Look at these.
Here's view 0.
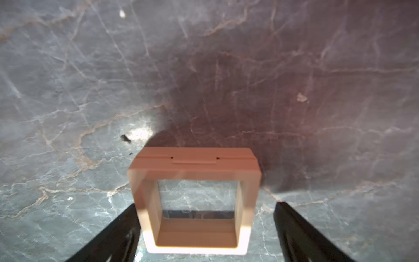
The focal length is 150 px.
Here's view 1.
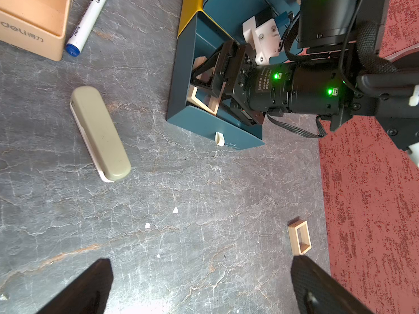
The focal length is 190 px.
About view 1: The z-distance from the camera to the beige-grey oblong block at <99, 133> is 0.205 m.
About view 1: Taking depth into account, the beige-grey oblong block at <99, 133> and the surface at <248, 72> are 0.196 m apart.
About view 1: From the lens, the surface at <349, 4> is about 0.174 m away.
